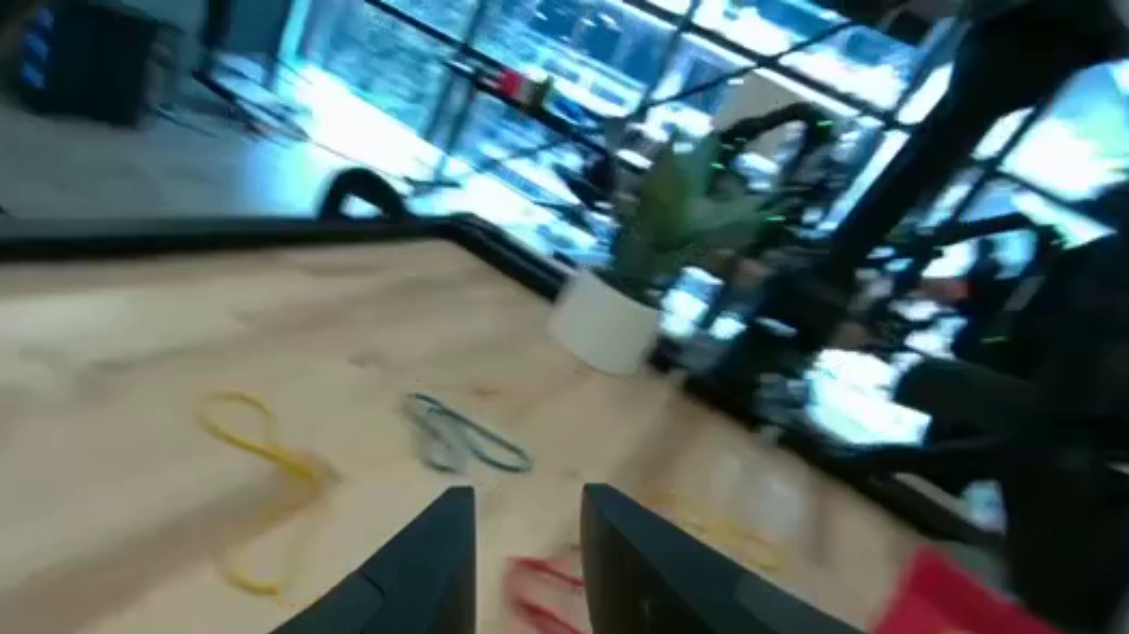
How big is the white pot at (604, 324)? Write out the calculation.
True size ≈ 9.9 cm
Edges: (559, 301), (649, 352)
Size in pixels = √((649 − 559)² + (352 − 301)²) = 103 px
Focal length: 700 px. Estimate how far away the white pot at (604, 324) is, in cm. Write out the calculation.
Distance = focal length × true size / size in pixels = 700 × 9.9 / 103 = 67.3 cm
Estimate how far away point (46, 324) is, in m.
0.356
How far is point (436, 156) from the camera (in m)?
4.055
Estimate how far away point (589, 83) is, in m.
3.764
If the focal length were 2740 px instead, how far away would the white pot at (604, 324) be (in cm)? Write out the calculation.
Distance = focal length × true size / size in pixels = 2740 × 9.9 / 103 = 263.4 cm
